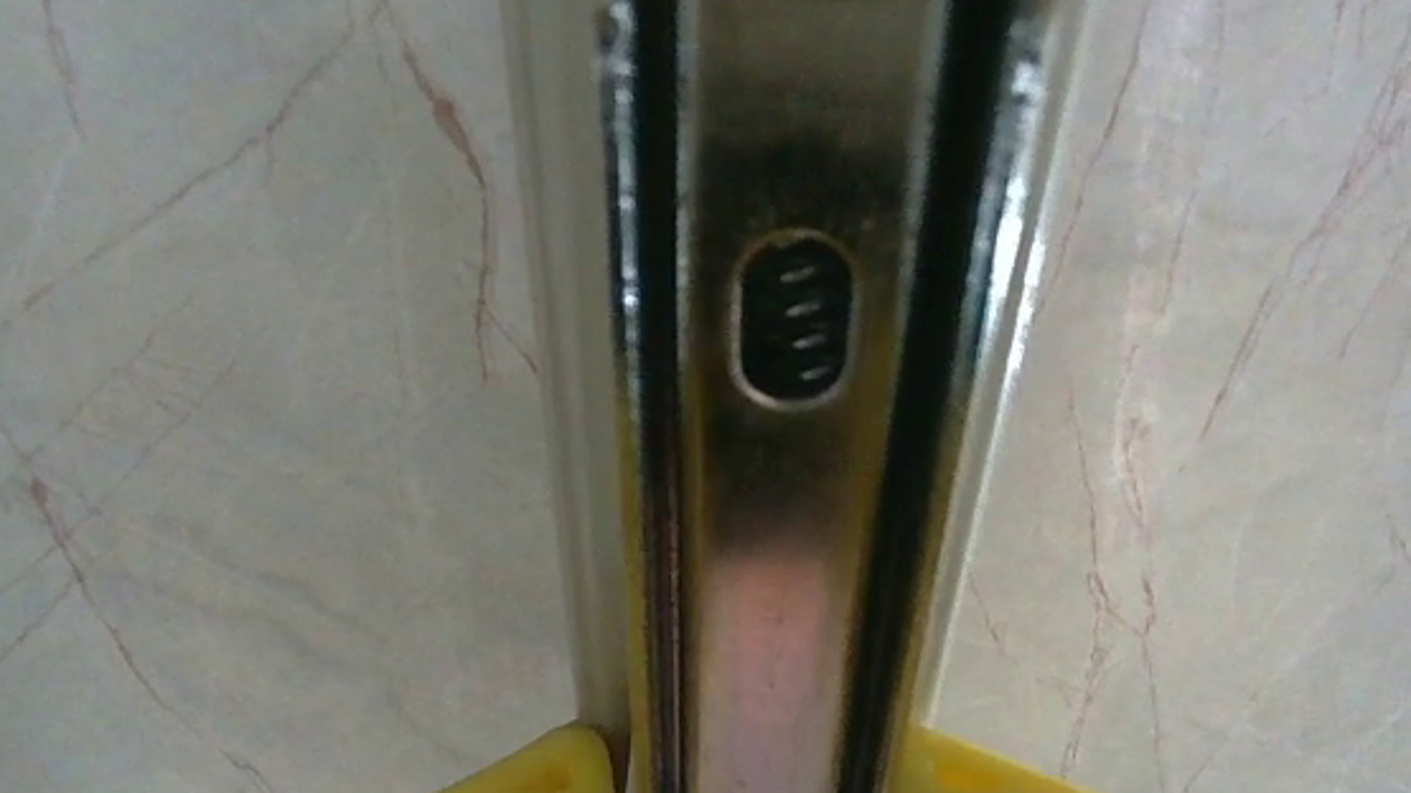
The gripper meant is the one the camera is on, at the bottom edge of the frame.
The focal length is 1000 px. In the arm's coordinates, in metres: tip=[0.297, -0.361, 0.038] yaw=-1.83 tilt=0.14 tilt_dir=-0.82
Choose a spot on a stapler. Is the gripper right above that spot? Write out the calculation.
Stapler: pixel (799, 181)
Going straight down, the gripper lands at: (754, 790)
Offset right in the picture ≈ 0.000 m
Offset up in the picture ≈ 0.058 m
Picture right, in the arm's axes = (cos(yaw), sin(yaw)) = (cos(-1.83), sin(-1.83)) = (-0.256, -0.967)
Picture up, in the arm's axes = (-sin(yaw), cos(yaw)) = (0.967, -0.256)
Move = offset right · picture right + offset up · picture up = 0.000 · (-0.256, -0.967) + 0.058 · (0.967, -0.256) = (0.056, -0.015) m
Goal = tip + move = (0.297, -0.361) + (0.056, -0.015) = (0.353, -0.376) m
Distance to move = √(0.056² + (-0.015)²) = 0.058 m
Lined up (within 0.02 m)? 0.058 ≥ 0.02, so no
